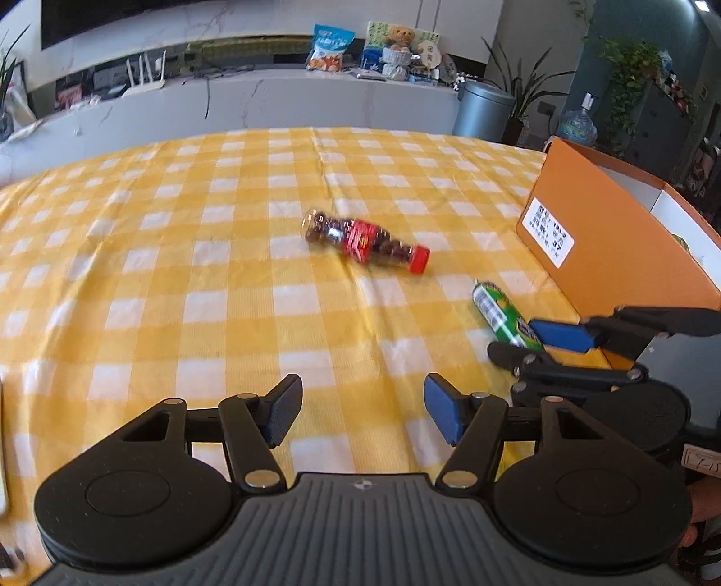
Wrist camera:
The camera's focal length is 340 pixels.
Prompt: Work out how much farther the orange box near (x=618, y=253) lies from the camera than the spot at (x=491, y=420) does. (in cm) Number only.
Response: 12.3

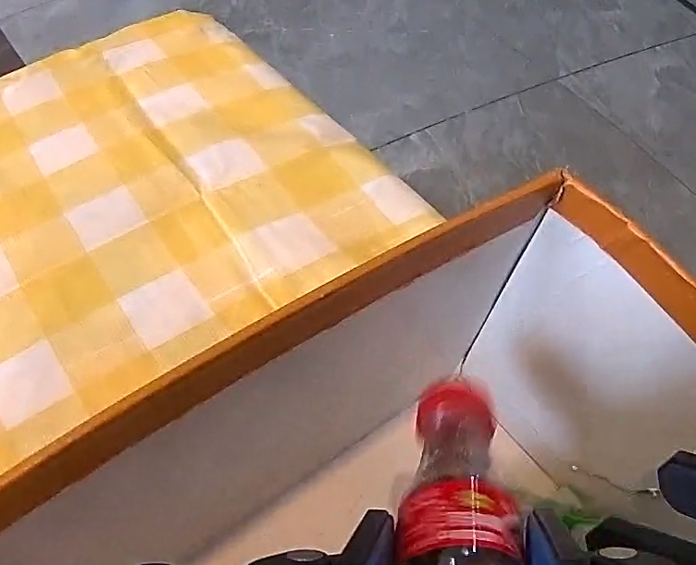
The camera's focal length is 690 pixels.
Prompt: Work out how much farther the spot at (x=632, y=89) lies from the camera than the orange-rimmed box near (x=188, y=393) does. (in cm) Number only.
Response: 112.9

